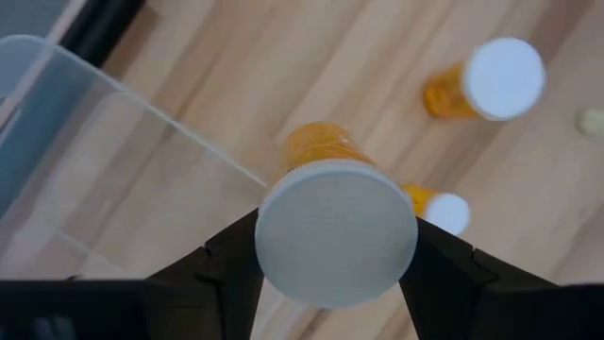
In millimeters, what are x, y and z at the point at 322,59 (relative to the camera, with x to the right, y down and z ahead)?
(13, -83, 224)

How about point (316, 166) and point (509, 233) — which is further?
point (509, 233)

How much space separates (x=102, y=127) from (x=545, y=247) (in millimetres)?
353

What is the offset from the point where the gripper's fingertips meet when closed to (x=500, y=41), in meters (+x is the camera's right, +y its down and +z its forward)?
(0.091, -0.087, 0.046)

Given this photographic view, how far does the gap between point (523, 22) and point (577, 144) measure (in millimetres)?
104

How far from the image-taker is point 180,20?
216 millimetres

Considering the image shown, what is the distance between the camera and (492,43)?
156 mm

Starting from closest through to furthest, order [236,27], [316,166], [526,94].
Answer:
[316,166], [526,94], [236,27]

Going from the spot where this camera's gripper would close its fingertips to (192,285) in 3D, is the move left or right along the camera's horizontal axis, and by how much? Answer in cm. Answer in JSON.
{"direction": "left", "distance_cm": 3.1}

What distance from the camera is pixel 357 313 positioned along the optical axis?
23.2 centimetres

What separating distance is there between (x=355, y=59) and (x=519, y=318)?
8.08 inches

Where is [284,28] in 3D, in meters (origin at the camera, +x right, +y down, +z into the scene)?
(-0.014, -0.105, 0.221)

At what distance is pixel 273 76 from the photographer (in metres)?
0.224

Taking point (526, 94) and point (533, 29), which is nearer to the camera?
point (526, 94)

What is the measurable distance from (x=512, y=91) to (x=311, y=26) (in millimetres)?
137

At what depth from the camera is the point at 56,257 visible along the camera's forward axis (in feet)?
0.742

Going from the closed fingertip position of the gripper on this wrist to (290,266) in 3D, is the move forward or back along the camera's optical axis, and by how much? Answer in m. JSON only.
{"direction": "back", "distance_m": 0.031}

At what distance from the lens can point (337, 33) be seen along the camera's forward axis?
0.223 m

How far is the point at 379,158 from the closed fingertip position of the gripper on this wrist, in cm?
13.4

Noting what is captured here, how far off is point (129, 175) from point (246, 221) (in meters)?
0.175

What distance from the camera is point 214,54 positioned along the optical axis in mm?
220

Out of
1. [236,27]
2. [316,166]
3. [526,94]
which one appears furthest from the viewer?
[236,27]

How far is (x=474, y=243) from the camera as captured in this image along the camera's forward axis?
237 mm

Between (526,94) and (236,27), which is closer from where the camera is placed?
(526,94)

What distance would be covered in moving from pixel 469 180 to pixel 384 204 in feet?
0.622

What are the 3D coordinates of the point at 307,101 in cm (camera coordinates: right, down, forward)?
(0.2, -5.3, 22.7)

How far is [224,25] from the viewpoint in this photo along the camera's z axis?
21.8 centimetres
